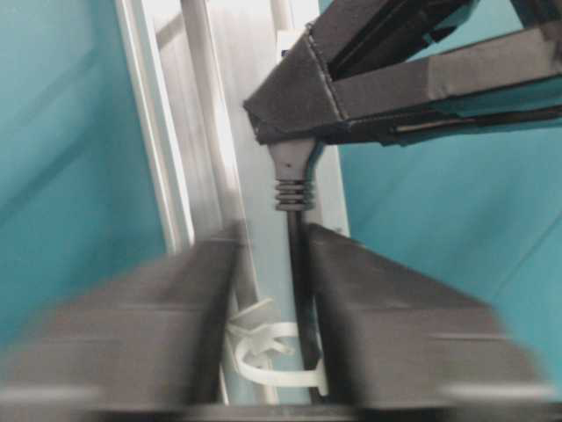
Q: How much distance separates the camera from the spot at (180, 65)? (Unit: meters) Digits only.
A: 0.168
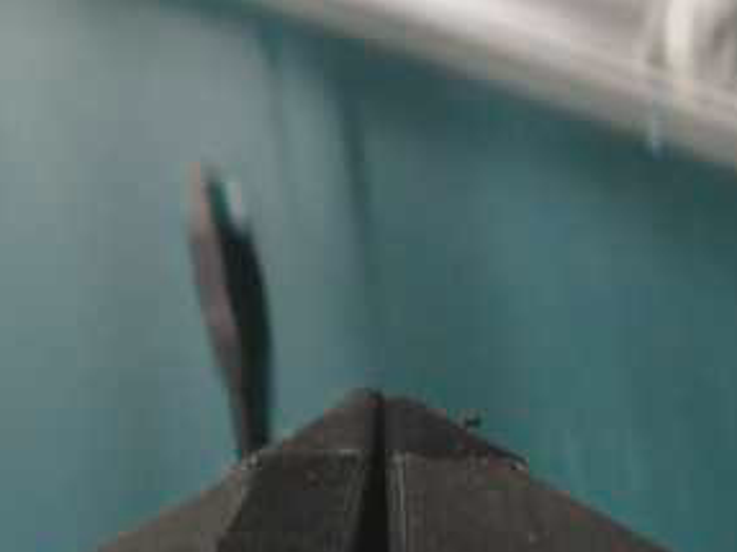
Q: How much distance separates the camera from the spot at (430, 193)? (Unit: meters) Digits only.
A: 0.375
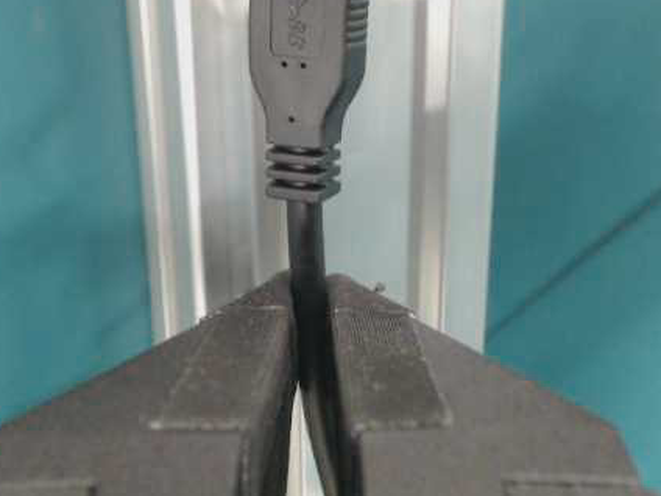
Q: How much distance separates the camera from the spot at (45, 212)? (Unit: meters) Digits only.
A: 0.184
